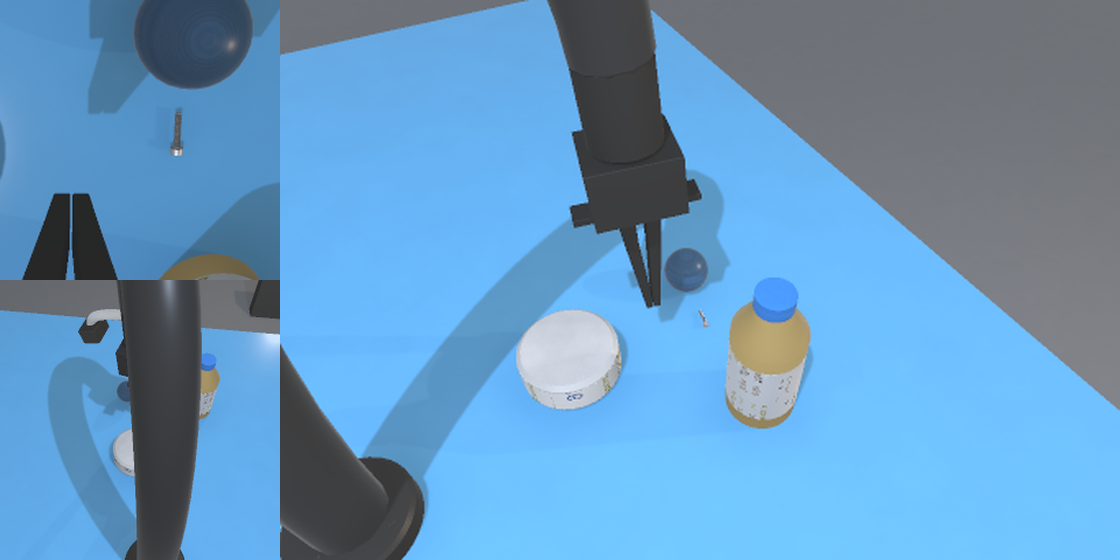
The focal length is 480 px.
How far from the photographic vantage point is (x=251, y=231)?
24.1cm

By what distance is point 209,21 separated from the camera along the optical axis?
0.157 metres

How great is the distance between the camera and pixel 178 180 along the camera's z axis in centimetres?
22.4

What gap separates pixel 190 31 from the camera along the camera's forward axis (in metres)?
0.157

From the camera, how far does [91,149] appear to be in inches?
8.31

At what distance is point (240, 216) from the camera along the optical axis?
0.236 metres

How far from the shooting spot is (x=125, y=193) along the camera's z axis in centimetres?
22.2
